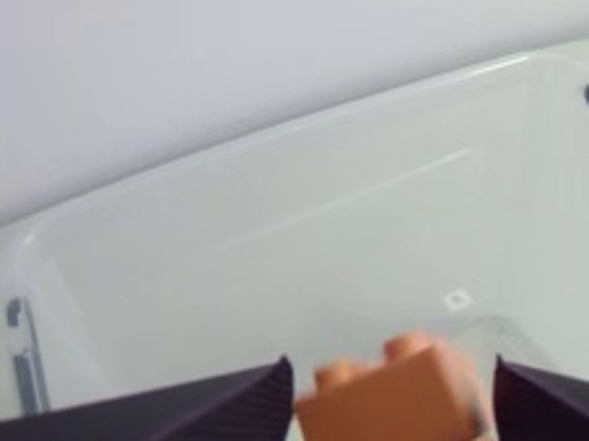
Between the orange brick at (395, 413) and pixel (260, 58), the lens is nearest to the orange brick at (395, 413).
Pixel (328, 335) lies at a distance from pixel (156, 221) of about 12.3 centimeters.
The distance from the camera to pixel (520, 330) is 36.0 centimeters.
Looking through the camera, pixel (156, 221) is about 23.2 centimeters away.
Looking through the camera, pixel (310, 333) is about 30.3 centimeters away.
